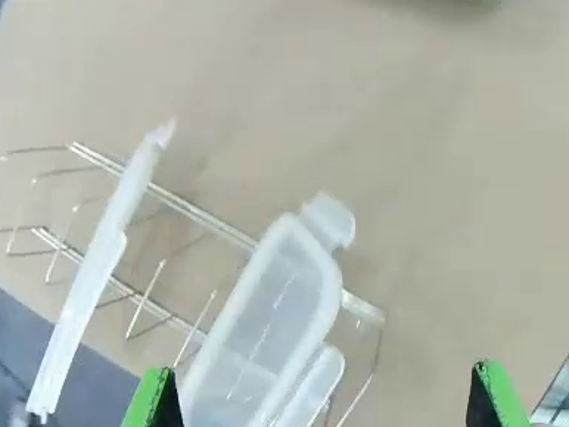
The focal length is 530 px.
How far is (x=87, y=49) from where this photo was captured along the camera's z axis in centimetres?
43.0

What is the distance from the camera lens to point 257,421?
25.3cm

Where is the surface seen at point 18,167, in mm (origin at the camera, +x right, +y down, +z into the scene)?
(-249, -44, 457)

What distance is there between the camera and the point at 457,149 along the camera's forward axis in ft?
1.250

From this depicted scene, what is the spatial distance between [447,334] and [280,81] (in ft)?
0.774

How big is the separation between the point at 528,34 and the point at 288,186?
0.723 feet

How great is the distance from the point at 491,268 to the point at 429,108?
0.131 metres

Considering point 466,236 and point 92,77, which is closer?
point 466,236

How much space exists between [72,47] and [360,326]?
0.342 meters

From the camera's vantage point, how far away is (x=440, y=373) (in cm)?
40.2

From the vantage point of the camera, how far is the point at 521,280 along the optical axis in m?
0.382

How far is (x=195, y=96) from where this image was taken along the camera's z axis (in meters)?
0.416

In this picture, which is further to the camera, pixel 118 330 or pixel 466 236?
pixel 118 330

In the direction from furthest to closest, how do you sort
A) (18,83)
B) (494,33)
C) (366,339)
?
(18,83) > (366,339) > (494,33)

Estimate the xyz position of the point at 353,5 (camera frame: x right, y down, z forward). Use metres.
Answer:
(0.051, -0.159, 0.385)

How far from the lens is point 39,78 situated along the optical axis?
44.3cm

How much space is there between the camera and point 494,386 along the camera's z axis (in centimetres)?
11.4
